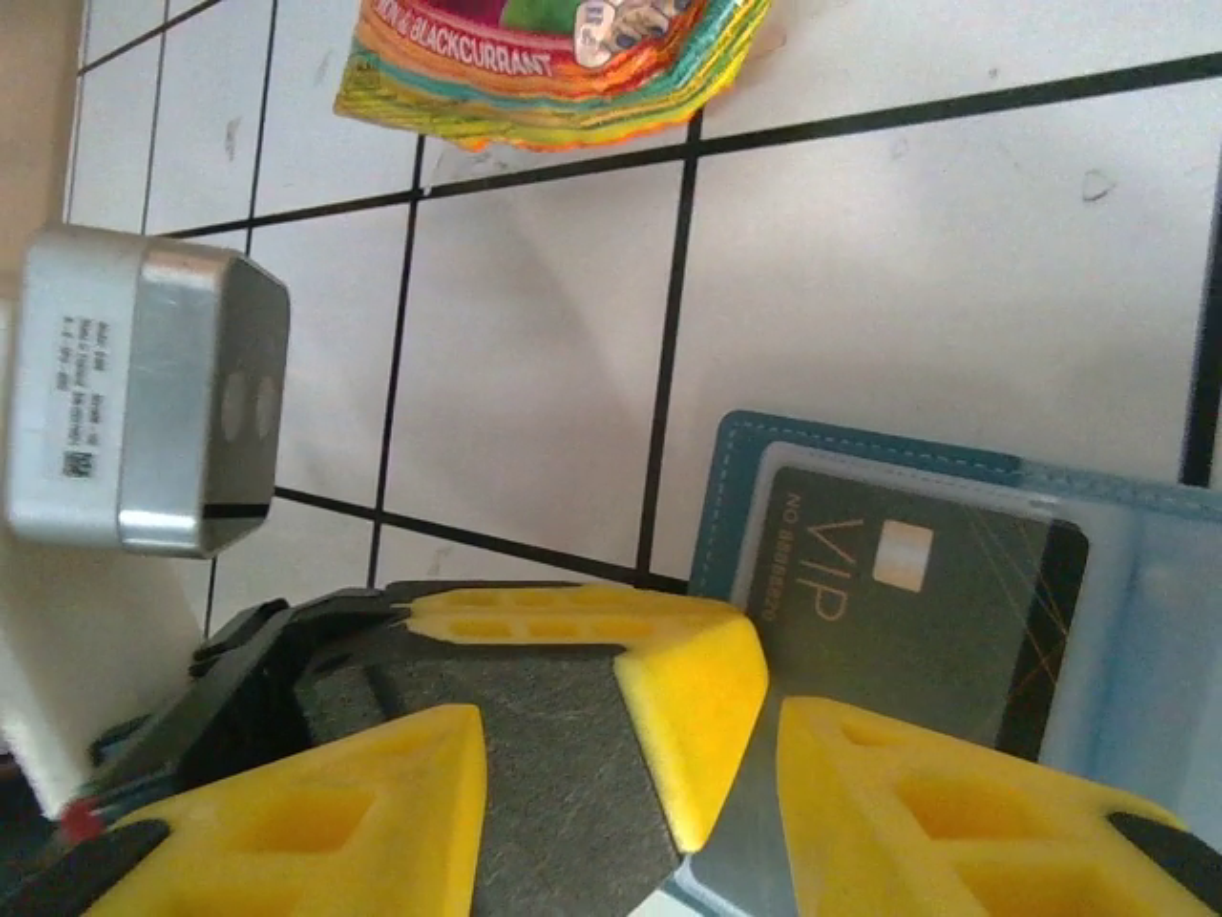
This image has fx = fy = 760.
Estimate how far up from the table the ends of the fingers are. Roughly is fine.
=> 69 millimetres
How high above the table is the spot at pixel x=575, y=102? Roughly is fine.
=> 29 millimetres
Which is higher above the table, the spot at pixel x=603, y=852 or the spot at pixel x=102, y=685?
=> The spot at pixel x=102, y=685
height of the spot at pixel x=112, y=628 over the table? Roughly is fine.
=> 100 millimetres
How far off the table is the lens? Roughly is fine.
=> 147 millimetres
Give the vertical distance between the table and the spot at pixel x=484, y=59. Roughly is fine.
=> 40 millimetres
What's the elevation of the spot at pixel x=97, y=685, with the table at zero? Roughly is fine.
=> 103 millimetres
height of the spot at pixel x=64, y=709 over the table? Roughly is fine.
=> 109 millimetres
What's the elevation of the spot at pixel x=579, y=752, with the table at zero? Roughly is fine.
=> 58 millimetres
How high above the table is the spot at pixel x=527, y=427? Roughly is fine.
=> 0 millimetres
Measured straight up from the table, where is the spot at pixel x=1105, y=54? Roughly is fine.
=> 0 millimetres
